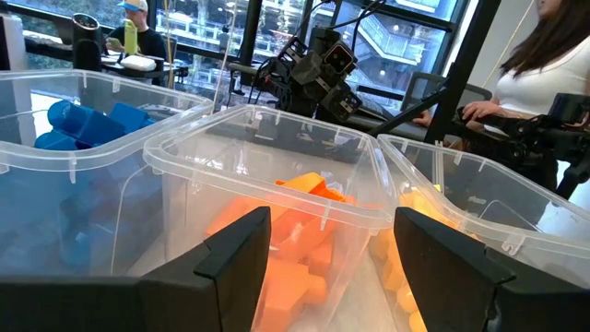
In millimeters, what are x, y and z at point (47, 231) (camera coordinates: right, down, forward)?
(-175, 43, 207)

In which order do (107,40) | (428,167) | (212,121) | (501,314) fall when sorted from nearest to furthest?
1. (501,314)
2. (212,121)
3. (428,167)
4. (107,40)

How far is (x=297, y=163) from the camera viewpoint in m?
0.43

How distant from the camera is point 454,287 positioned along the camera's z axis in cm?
7.0

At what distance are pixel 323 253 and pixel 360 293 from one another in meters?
0.14

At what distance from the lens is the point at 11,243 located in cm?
20.8

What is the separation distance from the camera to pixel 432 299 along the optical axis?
7.9 cm

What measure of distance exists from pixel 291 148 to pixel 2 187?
0.31m

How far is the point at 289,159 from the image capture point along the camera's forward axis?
433 mm

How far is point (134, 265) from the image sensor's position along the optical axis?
29.0 cm

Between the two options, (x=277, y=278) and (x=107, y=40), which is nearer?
(x=277, y=278)

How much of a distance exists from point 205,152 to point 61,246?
138 mm

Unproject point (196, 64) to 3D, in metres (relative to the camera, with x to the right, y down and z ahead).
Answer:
(-1.146, -1.194, 3.375)

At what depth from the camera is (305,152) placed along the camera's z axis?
1.427 ft

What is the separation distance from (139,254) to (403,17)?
3.81 metres

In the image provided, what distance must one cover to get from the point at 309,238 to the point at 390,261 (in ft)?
0.55

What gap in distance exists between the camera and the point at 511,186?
394 mm

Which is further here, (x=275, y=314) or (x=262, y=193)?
(x=275, y=314)

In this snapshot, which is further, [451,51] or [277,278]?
[451,51]

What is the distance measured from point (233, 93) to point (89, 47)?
100.2 centimetres

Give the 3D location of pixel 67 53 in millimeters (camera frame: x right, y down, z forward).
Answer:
(-1455, -729, 1867)

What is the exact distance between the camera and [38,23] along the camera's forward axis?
2996 millimetres

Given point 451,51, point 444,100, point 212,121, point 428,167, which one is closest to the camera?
point 212,121
